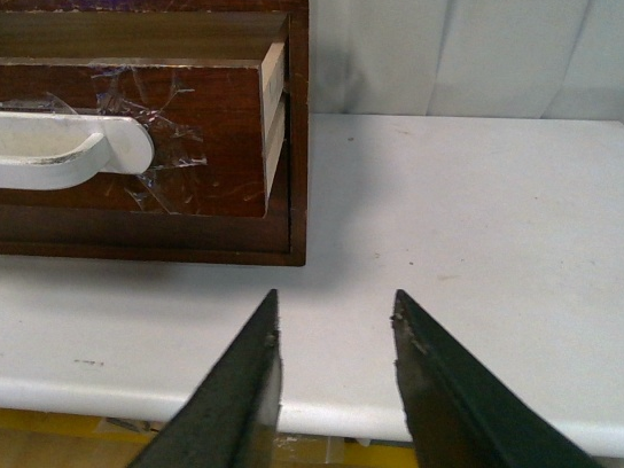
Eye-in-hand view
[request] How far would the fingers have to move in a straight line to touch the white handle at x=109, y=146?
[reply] Around 0.157 metres to the white handle.
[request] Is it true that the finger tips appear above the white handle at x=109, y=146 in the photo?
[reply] No.
